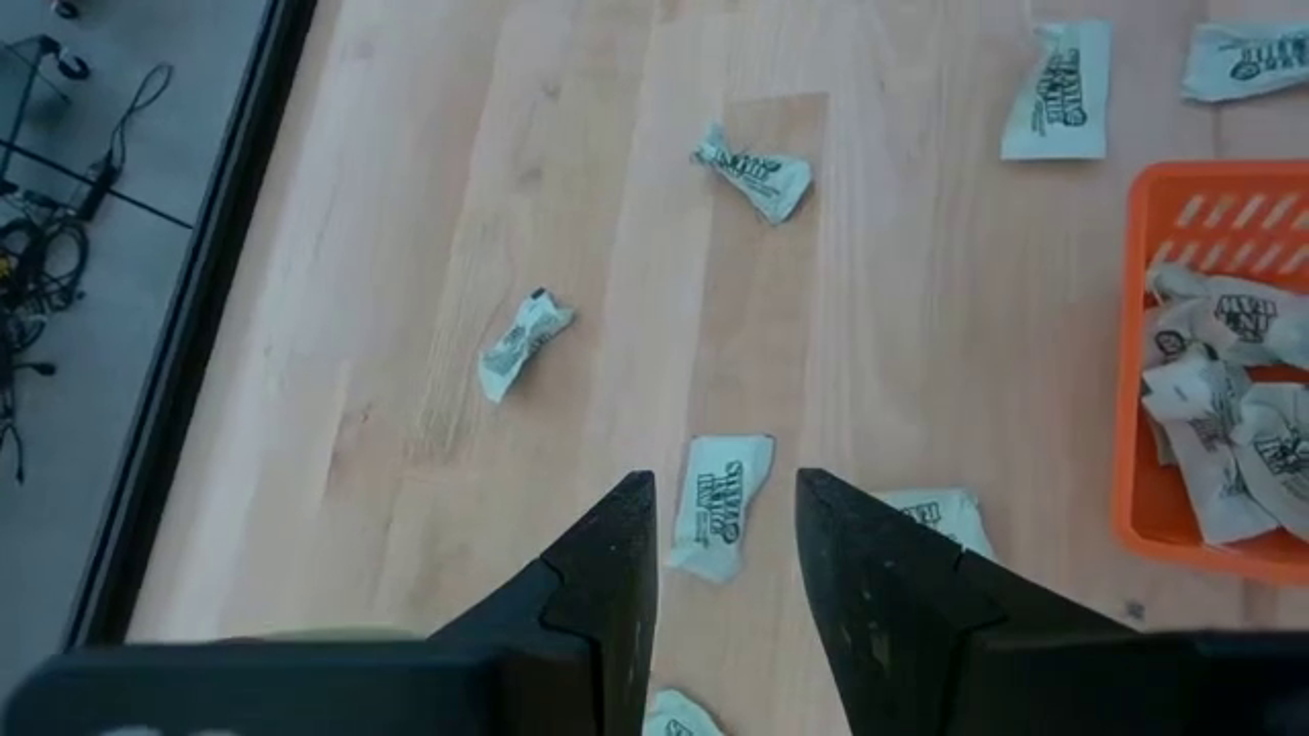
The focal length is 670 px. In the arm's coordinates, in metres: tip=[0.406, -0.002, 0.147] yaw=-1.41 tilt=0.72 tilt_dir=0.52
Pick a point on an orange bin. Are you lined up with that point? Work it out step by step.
Orange bin: pixel (1220, 211)
Spot straight below the gripper: (811, 547)
Gap right in the picture ≈ 0.132 m
Gap up in the picture ≈ 0.092 m
Picture right, in the arm's axes = (cos(yaw), sin(yaw)) = (cos(-1.41), sin(-1.41)) = (0.160, -0.987)
Picture up, in the arm's axes = (-sin(yaw), cos(yaw)) = (0.987, 0.160)
Move = gap right × picture right + gap up × picture up = 0.132 × (0.160, -0.987) + 0.092 × (0.987, 0.160) = (0.112, -0.116) m
Goal = tip + move = (0.406, -0.002) + (0.112, -0.116) = (0.518, -0.118) m
Length of the move = √(0.112² + (-0.116)²) = 0.161 m
Lined up (within 0.02 m)? 0.161 ≥ 0.02, so no
